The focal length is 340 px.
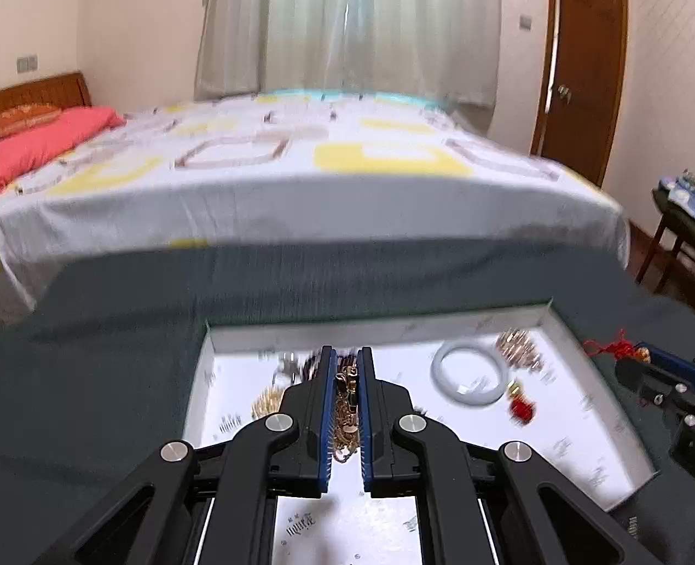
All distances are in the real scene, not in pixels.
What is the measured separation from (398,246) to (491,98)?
1.753m

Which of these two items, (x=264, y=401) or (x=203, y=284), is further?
(x=203, y=284)

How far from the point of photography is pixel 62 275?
0.389 m

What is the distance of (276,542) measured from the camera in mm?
156

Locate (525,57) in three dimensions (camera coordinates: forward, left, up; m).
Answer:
(1.528, -1.102, 1.382)

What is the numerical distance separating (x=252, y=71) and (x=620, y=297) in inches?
72.26

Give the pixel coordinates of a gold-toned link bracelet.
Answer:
[517, 346]

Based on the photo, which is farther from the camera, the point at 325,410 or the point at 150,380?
the point at 150,380

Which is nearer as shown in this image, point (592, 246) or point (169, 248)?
point (169, 248)

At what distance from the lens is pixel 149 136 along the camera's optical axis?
85.4 centimetres

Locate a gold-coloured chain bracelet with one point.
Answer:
(346, 409)

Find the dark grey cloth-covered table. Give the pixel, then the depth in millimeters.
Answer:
[74,359], 251 millimeters

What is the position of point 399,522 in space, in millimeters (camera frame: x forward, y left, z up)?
(170, -32, -150)

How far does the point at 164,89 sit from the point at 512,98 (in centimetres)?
210.0

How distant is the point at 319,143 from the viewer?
0.639 metres

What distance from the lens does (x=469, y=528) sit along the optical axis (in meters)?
0.043

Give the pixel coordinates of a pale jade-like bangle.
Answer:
(470, 374)

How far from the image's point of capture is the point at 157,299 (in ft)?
1.146

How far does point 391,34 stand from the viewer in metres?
1.397

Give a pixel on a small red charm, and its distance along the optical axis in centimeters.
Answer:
(521,406), 23.1 centimeters

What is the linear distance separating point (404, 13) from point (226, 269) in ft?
5.635

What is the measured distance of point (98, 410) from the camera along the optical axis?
0.213 m
